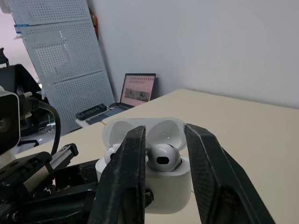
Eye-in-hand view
### In this picture, how far from the camera is the earbud seen at (163, 158) (metres)? Answer in JSON.
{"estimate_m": 0.104}

### Judging by the image, how wide do you think the earbud seen at (163, 158) is (metres)? Answer in JSON.
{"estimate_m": 0.019}

